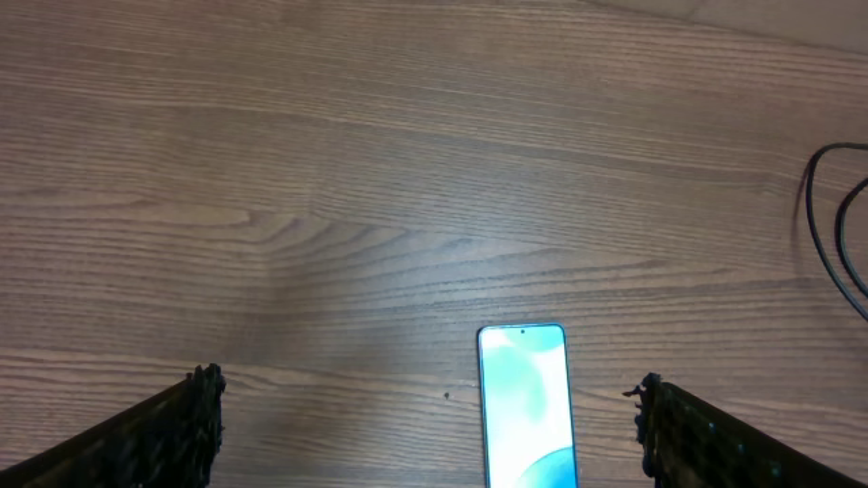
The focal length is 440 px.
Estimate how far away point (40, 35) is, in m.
0.361
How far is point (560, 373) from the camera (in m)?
0.370
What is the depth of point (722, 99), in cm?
44.6
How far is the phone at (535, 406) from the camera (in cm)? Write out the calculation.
Physical size ≈ 7.5 cm
Edge pixels: (481, 410), (569, 404)
Size in the image = √((569 − 481)² + (410 − 404)²) = 88 px
Distance = focal length × physical size / size in the image = 440 × 7.5 / 88 = 37.5 cm
